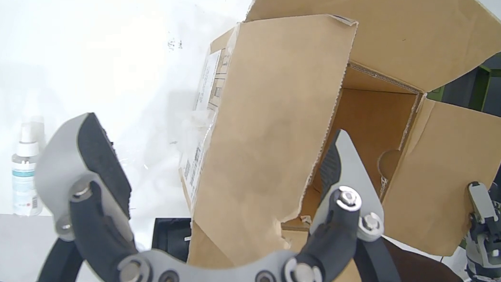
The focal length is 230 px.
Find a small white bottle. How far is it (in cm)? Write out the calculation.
Location: (27, 205)
Endpoints: (23, 123), (27, 215)
Apparent size = √((27 - 23)² + (215 - 123)²) = 92 px
Real size ≈ 13.8 cm
Depth = focal length · real size / apparent size = 230 · 13.8 / 92 = 34.5 cm
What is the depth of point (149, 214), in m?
0.421
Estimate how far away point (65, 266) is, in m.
0.074
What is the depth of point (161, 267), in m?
0.060
